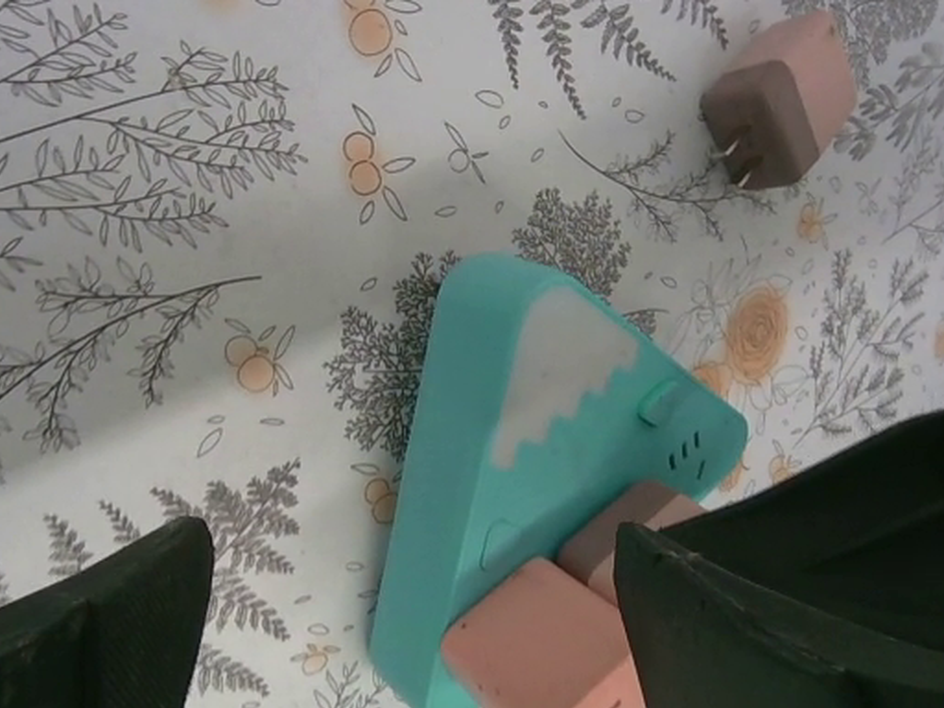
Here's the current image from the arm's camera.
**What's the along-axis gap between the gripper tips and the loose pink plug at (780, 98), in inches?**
Approx. 6.3 inches.

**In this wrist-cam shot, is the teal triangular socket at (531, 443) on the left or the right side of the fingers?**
Right.

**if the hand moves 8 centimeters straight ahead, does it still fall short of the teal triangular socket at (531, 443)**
No.

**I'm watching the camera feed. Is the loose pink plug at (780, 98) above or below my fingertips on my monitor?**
Above.

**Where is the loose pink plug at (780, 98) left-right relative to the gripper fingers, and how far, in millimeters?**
Right: 122 millimeters.

